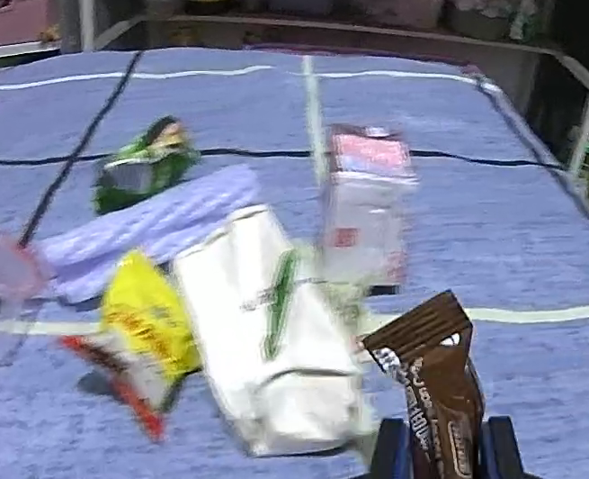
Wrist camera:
### From the viewpoint of this shot, is the point at x=576, y=301 under 16 centimeters away? Write 1 for yes and 0 for no.
0

### From the viewpoint of this shot, is the point at x=136, y=335 under 30 centimeters away? Write 1 for yes and 0 for no.
1

### From the viewpoint of this shot, is the point at x=548, y=276 under 50 centimeters away? Write 1 for yes and 0 for no.
1

### From the viewpoint of this shot, is the point at x=315, y=338 under 30 centimeters away? Write 1 for yes and 0 for no.
1

